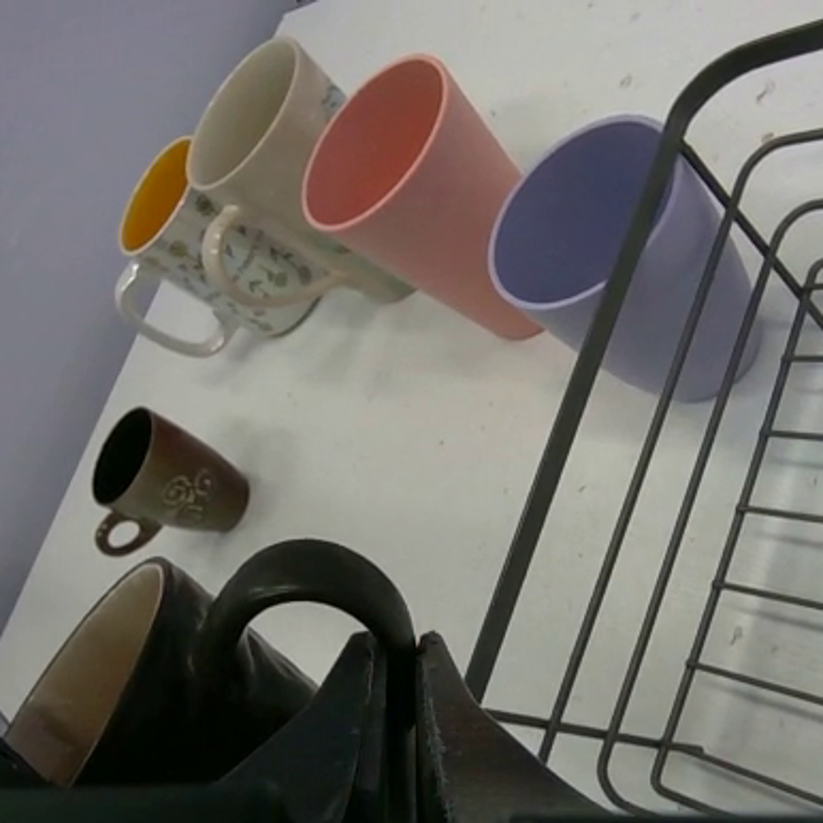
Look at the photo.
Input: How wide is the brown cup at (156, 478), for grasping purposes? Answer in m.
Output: 0.085 meters.
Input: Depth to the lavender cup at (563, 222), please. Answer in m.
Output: 0.334 meters.
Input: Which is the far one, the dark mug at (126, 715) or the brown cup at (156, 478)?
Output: The brown cup.
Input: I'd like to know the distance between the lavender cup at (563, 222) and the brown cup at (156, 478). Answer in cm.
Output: 28.6 centimeters.
